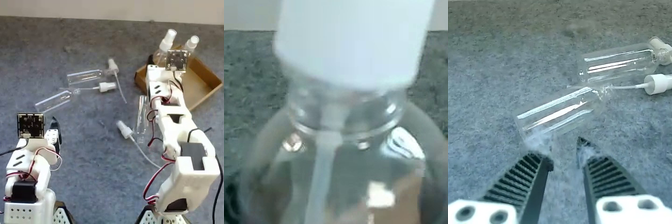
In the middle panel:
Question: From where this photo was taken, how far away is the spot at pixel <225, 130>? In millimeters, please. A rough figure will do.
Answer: 263 mm

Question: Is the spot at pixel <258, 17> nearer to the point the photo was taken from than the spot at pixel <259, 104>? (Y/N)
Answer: N

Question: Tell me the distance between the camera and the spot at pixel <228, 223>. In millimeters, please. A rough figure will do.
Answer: 100 mm

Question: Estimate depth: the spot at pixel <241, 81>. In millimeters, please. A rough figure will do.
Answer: 293 mm

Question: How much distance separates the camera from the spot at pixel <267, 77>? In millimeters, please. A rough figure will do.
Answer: 296 mm

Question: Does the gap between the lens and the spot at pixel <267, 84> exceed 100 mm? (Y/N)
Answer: Y

